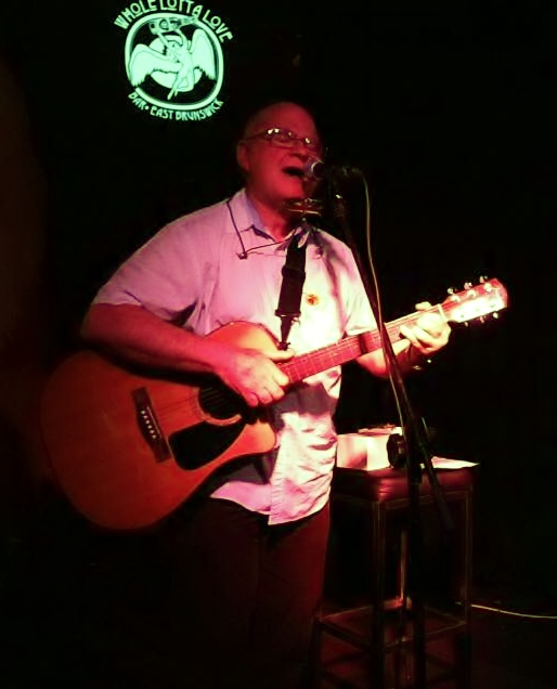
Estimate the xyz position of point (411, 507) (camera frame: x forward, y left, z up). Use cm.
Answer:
(135, -29, -35)

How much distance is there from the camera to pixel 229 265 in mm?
1831

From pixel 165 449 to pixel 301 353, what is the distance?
49 cm

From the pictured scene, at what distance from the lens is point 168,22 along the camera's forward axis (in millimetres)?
2711

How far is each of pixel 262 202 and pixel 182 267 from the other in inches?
13.4

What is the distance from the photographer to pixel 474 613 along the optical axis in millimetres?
3178

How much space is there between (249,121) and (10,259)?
1.12 metres

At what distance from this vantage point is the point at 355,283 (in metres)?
2.06

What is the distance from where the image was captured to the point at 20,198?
2.44m

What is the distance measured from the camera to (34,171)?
95.6 inches

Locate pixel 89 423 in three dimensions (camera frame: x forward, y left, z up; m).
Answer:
(1.83, 0.56, -0.23)

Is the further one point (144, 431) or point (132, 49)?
point (132, 49)

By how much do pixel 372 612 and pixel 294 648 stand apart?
1.93 ft

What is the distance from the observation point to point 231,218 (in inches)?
74.7

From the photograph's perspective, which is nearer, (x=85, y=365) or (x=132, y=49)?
(x=85, y=365)

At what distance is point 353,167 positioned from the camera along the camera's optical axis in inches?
58.1

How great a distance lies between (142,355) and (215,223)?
454 millimetres

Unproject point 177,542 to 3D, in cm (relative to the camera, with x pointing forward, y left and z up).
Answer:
(175, 29, -56)

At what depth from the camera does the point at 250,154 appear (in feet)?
6.37

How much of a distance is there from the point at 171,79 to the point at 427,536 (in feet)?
8.28

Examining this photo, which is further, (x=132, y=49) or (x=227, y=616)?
(x=132, y=49)
